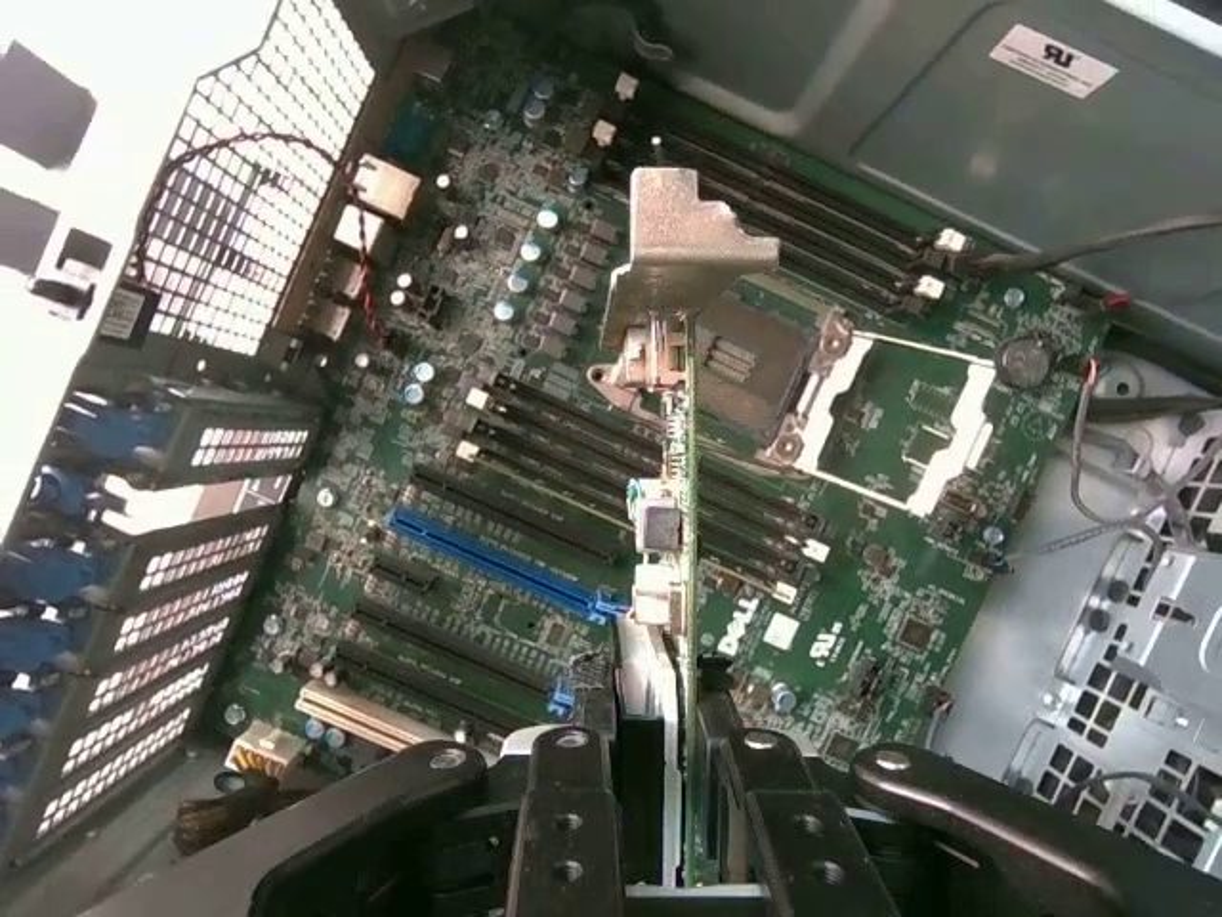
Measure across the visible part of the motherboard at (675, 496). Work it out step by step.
Actual size ≈ 29.8 cm
Opposite edges: (310, 352), (974, 615)
Apparent size = √((974 − 310)² + (615 − 352)²) = 714 px
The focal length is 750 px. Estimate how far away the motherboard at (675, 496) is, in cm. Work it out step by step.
Depth = focal length × actual size / apparent size = 750 × 29.8 / 714 = 31.3 cm
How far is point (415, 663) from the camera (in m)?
0.32
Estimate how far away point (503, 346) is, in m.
0.31
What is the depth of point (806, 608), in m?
0.32
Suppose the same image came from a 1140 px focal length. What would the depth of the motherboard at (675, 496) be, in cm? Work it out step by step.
Depth = focal length × actual size / apparent size = 1140 × 29.8 / 714 = 47.6 cm
